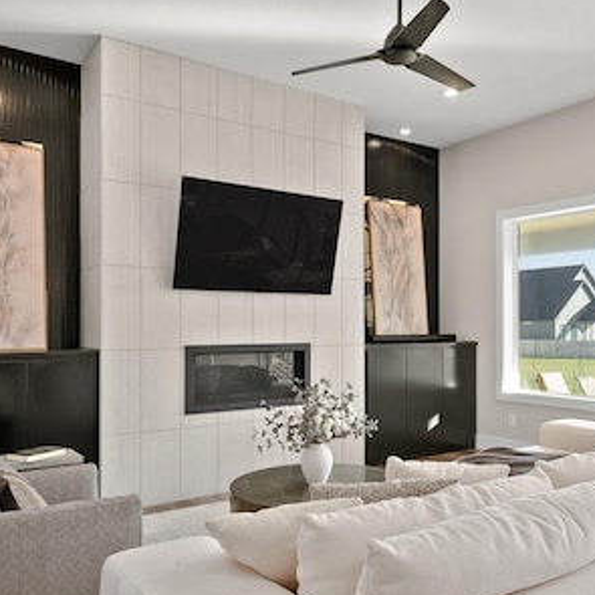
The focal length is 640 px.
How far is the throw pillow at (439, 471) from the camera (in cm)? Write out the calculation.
Endpoints: (384, 468), (508, 471)
Real size ≈ 39.2 cm
Size in pixels = sqrt((508 - 384)^2 + (471 - 468)^2) = 124 px
Distance = focal length * real size / size in pixels = 640 * 39.2 / 124 = 202.3 cm
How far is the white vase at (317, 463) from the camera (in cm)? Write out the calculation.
Endpoints: (317, 443), (317, 485)
Real size ≈ 21.7 cm
Size in pixels = 485 - 443 = 42 px
Distance = focal length * real size / size in pixels = 640 * 21.7 / 42 = 330.7 cm
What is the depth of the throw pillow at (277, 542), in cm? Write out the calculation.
Endpoints: (206, 529), (361, 503)
Real size ≈ 38.7 cm
Size in pixels = sqrt((361 - 206)^2 + (529 - 503)^2) = 157 px
Distance = focal length * real size / size in pixels = 640 * 38.7 / 157 = 157.8 cm
